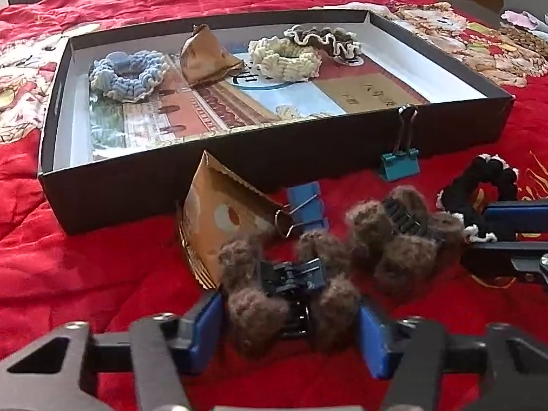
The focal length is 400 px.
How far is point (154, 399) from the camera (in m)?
0.063
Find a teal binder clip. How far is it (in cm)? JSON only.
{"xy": [398, 161], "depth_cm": 24.5}
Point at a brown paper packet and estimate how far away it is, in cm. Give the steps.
Position in the image: (207, 53)
Opposite edges: (186, 82), (222, 46)
Apparent span = sqrt((222 - 186)^2 + (82 - 46)^2) = 51 px
Real span: about 4.0 cm
Distance from the camera = focal length * real span / apparent span = 400 * 4.0 / 51 = 31.4 cm
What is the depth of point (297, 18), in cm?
38.8
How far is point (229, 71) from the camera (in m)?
0.330
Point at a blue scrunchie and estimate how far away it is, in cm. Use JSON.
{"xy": [126, 73], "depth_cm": 30.0}
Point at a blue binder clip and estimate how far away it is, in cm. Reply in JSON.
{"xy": [308, 210], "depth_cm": 19.9}
